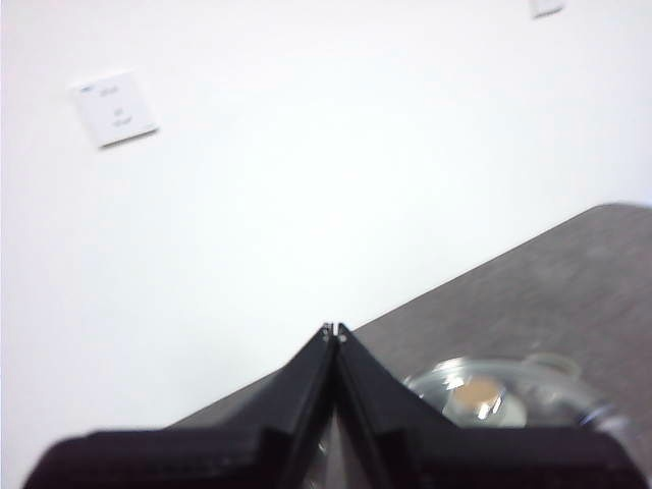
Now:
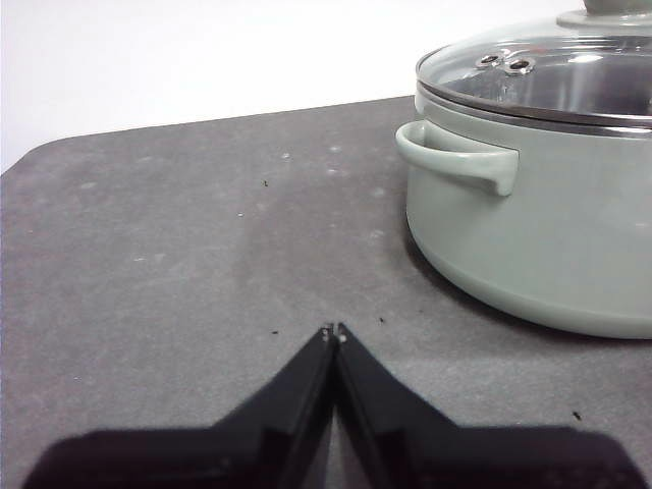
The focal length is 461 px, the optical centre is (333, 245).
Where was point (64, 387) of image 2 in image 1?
out of view
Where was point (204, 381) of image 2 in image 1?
out of view
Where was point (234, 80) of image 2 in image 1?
[166, 392]
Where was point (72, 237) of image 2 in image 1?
out of view
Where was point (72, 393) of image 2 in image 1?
out of view
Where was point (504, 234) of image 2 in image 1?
out of view
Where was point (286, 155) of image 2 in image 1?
hidden
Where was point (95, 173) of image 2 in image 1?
out of view
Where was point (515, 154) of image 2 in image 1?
out of view
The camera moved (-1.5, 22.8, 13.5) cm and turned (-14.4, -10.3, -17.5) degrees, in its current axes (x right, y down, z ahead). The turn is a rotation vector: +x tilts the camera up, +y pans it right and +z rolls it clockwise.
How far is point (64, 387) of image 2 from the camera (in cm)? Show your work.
Same point in image 1: out of view, so can't triangulate
Estimated depth ≈ 28.3 cm
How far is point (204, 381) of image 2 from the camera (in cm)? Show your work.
Same point in image 1: out of view, so can't triangulate
Estimated depth ≈ 27.9 cm
